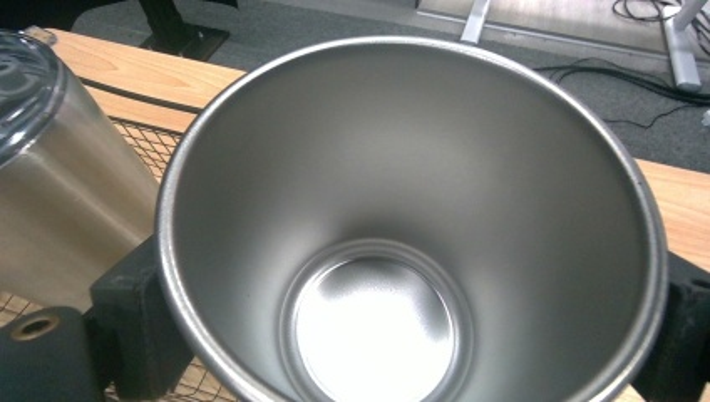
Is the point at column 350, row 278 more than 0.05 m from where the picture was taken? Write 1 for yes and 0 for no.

1

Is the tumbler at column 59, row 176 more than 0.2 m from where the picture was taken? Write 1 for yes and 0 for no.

0

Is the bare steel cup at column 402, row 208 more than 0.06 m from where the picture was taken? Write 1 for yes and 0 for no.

1

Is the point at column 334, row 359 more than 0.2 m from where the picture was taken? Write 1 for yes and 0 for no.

0

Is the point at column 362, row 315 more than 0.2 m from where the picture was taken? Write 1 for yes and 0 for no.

0

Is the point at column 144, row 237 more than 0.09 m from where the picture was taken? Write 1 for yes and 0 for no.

1

